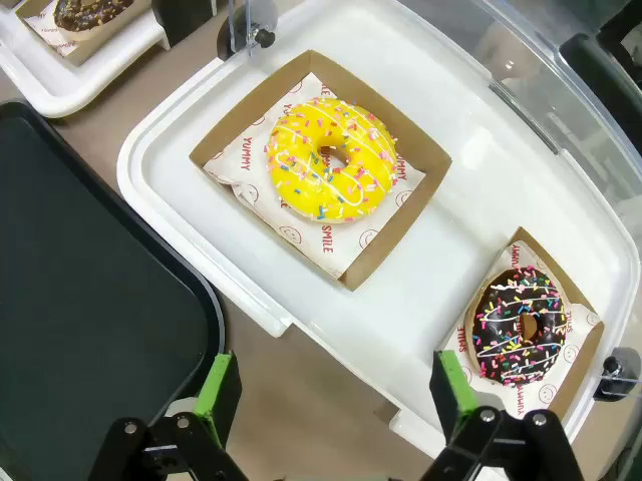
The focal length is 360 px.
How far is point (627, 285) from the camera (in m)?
0.285
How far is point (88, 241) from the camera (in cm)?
23.8
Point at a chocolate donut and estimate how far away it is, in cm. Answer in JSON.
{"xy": [512, 360], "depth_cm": 22.6}
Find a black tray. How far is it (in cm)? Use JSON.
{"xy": [112, 331], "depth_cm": 23.1}
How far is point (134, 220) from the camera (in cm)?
23.5
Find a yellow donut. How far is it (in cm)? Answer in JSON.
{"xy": [326, 194], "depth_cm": 22.9}
